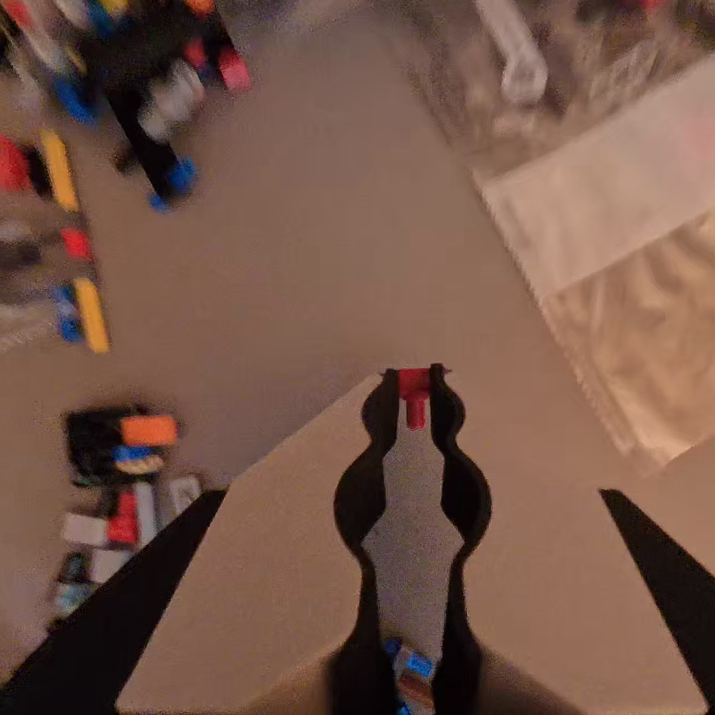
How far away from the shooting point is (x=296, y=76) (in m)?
0.217

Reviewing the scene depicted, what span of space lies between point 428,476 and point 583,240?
93 millimetres

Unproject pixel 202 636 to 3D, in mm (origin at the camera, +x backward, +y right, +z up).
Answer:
(-69, -18, -34)

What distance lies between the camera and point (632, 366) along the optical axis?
0.621 ft

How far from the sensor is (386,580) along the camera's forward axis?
0.602 feet

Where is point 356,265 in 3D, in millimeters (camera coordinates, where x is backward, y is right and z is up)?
(-203, 1, 28)

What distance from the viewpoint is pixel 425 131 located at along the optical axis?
0.688ft

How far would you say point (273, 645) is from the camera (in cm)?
6.8

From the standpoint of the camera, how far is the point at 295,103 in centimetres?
21.5

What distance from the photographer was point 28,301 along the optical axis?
0.208 m

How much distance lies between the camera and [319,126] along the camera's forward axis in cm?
21.3

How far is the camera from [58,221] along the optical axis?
21.1 centimetres

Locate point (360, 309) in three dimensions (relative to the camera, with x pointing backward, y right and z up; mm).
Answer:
(-201, 2, 14)
